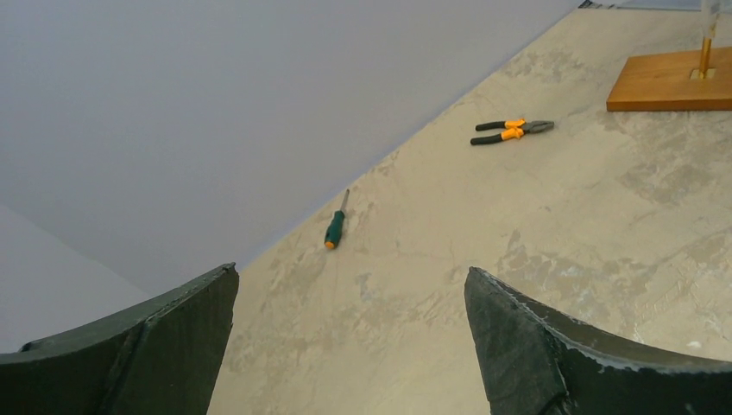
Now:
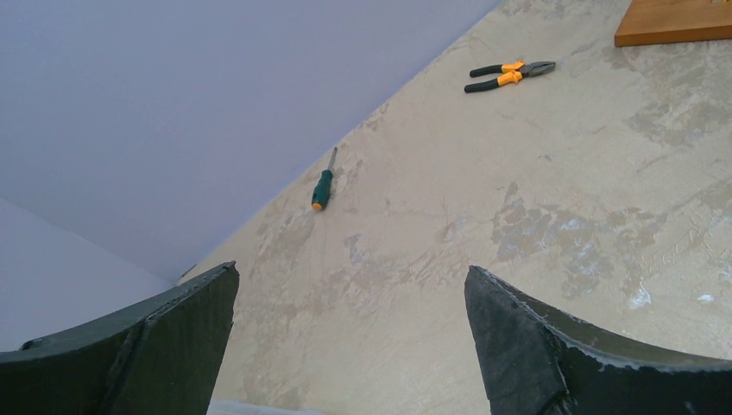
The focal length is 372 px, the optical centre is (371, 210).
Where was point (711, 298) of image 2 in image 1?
[699, 345]
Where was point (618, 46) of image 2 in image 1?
[610, 110]
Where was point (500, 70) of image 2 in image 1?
[503, 126]
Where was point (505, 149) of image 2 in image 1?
[508, 198]
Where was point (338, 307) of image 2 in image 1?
[348, 343]
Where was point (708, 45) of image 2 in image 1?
[688, 115]
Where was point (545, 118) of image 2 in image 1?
[545, 172]
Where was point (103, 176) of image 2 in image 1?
[130, 208]
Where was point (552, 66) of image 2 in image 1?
[551, 125]
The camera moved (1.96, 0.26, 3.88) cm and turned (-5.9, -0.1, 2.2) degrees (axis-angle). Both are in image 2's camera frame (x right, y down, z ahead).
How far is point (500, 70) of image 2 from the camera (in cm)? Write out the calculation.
Match in image 1: (503, 126)
Lens distortion: small
Without the rotation = (503, 126) rotated by (5.9, 0.1, -2.2) degrees = (504, 79)
Parallax in y = 79 − 70 = 9 px, too small to triangulate
Estimated depth ≈ 62.2 cm
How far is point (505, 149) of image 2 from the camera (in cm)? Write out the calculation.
Match in image 1: (508, 198)
Lens distortion: small
Without the rotation = (508, 198) rotated by (5.9, 0.1, -2.2) degrees = (509, 154)
Parallax in y = 154 − 149 = 5 px, too small to triangulate
Estimated depth ≈ 53.0 cm
